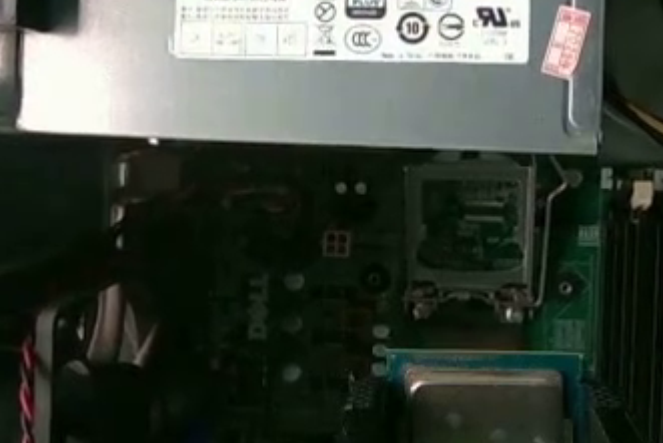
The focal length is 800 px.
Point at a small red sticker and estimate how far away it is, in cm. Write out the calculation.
Pixel: (573, 23)
Opposite edges: (556, 77), (576, 9)
Apparent span = sqrt((576 - 556)^2 + (77 - 9)^2) = 71 px
Real span: about 1.5 cm
Depth = focal length * real span / apparent span = 800 * 1.5 / 71 = 16.9 cm
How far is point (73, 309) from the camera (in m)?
0.18
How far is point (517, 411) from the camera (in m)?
0.15
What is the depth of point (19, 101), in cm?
17.5
